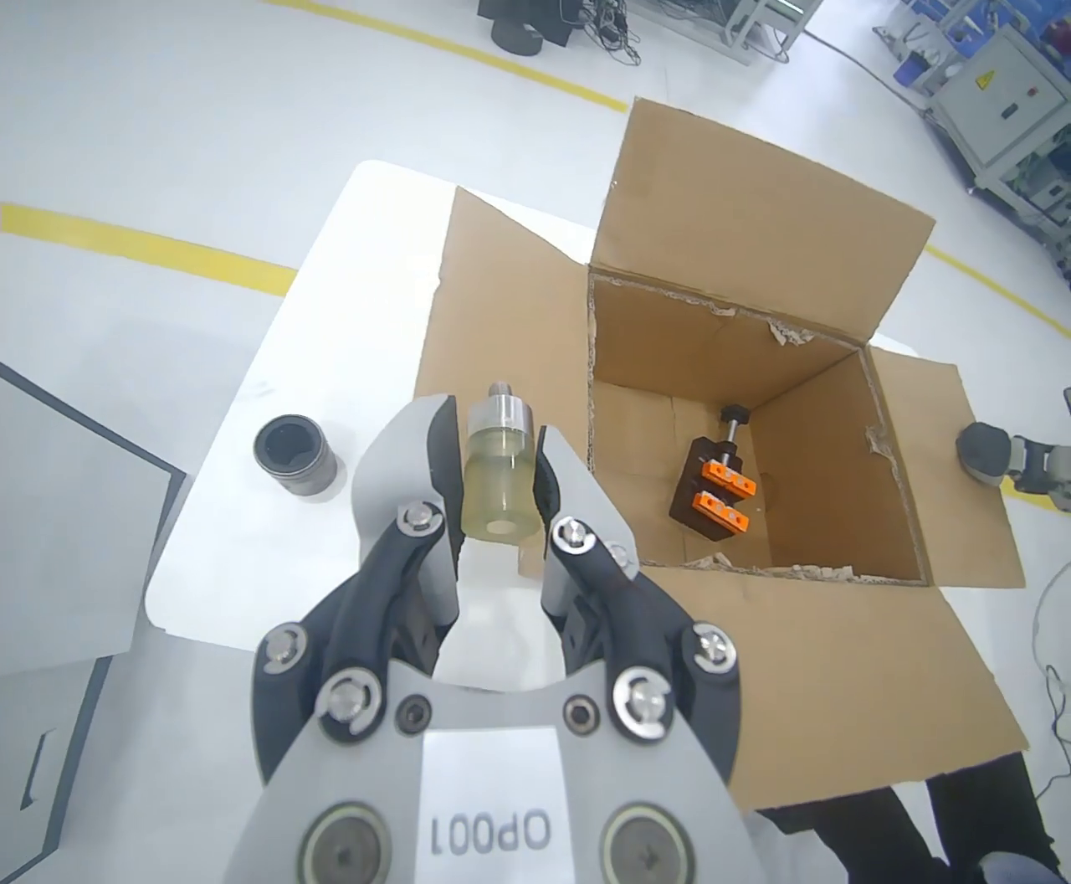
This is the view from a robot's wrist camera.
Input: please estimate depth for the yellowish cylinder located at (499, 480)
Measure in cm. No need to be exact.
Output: Somewhere near 12 cm.
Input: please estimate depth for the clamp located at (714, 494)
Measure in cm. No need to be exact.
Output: Somewhere near 43 cm.
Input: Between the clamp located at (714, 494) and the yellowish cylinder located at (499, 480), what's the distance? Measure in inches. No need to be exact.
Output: Just about 15 in.
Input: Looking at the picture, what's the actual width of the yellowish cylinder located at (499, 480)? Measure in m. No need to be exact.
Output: Close to 0.02 m.
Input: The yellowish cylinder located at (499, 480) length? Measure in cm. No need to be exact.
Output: Approximately 5 cm.
